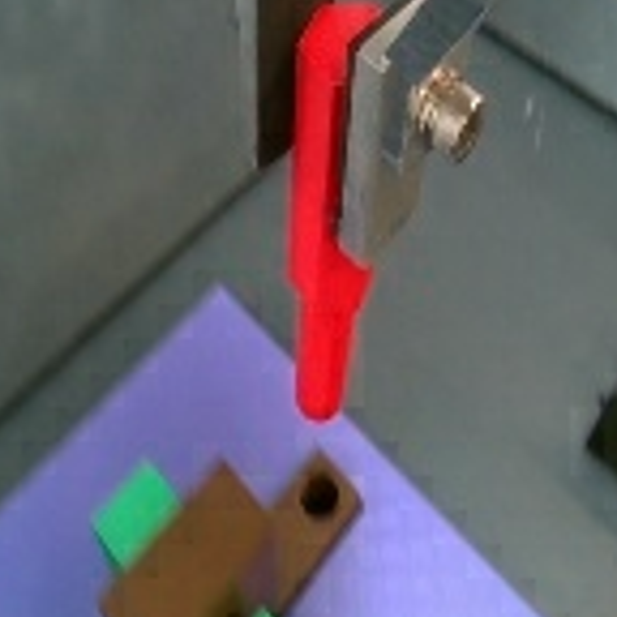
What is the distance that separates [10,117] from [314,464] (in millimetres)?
251

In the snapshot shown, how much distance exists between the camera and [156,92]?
467 millimetres

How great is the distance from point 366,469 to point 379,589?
4.8cm

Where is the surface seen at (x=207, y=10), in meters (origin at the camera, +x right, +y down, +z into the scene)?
(-0.074, -0.164, 0.488)

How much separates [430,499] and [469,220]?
0.179 metres

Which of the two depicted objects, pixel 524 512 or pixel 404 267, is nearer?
pixel 524 512

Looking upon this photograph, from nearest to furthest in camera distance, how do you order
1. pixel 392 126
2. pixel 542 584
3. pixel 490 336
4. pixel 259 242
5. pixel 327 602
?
pixel 392 126 < pixel 327 602 < pixel 542 584 < pixel 490 336 < pixel 259 242

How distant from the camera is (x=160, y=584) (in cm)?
23.4

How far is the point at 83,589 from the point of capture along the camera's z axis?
312 mm

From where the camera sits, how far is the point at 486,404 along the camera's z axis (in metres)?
0.433

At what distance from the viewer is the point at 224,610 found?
24.3 centimetres

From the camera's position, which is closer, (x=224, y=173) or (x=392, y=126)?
(x=392, y=126)

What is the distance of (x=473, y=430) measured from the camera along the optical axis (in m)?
0.423

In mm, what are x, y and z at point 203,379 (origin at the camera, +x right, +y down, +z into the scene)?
(-58, 29, 369)

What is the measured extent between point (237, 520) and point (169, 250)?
0.255 meters

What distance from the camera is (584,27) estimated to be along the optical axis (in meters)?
0.579

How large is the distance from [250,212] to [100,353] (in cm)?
13.8

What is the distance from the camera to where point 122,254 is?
45.4cm

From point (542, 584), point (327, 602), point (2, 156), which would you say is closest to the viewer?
point (327, 602)

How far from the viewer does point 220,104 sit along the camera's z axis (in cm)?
49.6

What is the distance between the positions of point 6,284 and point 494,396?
314 millimetres

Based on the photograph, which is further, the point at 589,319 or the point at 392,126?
the point at 589,319

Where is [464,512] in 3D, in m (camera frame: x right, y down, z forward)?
(0.092, 0.090, 0.397)
